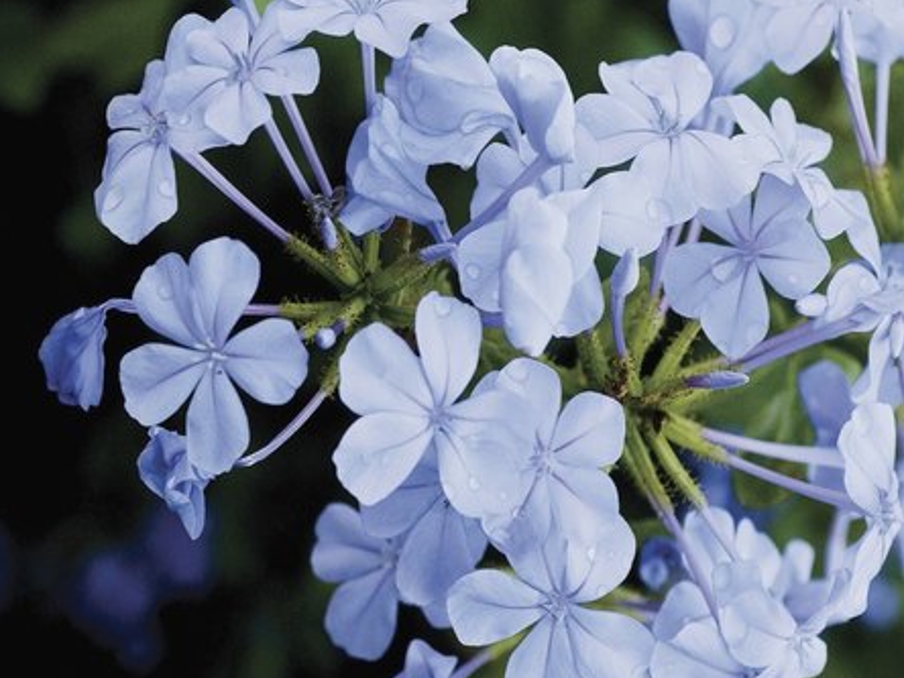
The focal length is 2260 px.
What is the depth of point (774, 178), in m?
0.258
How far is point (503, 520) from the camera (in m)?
0.241
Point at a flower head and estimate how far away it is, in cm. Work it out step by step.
Position in the image: (208, 351)
Endpoints: (202, 245), (214, 473)
Size in pixels = sqrt((214 - 202)^2 + (473 - 245)^2) = 228 px
Actual size: about 2.5 cm
Depth = focal length * actual size / size in pixels = 2260 * 2.5 / 228 = 24.8 cm
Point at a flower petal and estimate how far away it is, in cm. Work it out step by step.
Position in the image: (216, 422)
Endpoints: (214, 475), (216, 363)
Size in pixels = sqrt((216 - 214)^2 + (475 - 363)^2) = 112 px
Actual size: about 1.2 cm
Depth = focal length * actual size / size in pixels = 2260 * 1.2 / 112 = 24.2 cm
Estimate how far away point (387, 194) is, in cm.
25.1
